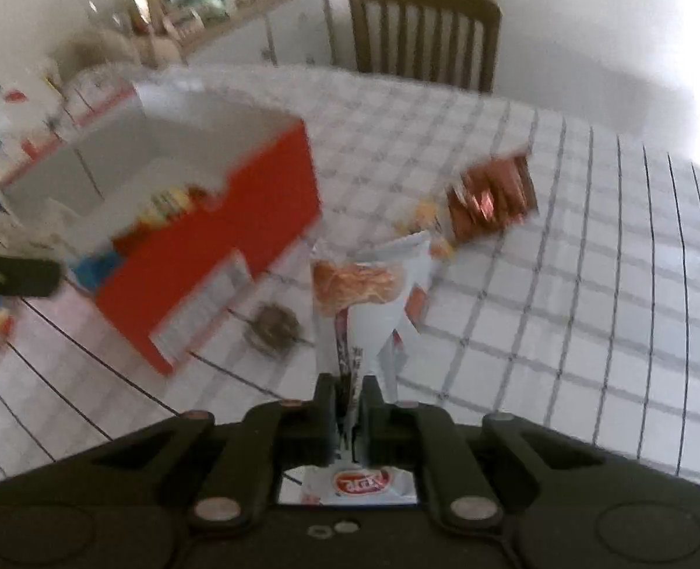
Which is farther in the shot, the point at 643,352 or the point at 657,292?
the point at 657,292

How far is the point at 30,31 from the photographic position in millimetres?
616

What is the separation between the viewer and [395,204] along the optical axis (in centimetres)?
40.0

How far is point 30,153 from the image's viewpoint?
500 mm

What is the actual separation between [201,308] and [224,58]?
697 millimetres

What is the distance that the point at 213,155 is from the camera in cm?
43.0

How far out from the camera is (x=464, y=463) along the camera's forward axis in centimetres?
7.0

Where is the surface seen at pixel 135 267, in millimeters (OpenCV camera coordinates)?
(-130, -10, 240)

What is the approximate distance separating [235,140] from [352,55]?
96.7 cm

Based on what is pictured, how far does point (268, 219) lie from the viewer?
332mm

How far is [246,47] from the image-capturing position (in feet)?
2.74

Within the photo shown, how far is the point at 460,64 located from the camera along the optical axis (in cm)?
99.9

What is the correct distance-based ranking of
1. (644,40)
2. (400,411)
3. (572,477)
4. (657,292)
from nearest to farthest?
(572,477) → (400,411) → (657,292) → (644,40)

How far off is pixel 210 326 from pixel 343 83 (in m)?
0.41

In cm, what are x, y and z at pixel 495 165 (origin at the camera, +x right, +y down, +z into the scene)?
(12.0, -9.8, 33.6)

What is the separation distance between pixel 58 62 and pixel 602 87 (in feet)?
4.39

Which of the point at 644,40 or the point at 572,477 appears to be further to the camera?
the point at 644,40

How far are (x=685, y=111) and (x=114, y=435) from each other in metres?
1.34

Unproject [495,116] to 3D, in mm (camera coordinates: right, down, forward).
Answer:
(181, -209, 490)

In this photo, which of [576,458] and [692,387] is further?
[692,387]

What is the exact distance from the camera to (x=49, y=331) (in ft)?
1.12

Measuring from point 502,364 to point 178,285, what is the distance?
0.23m

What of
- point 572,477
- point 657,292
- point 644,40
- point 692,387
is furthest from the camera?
point 644,40
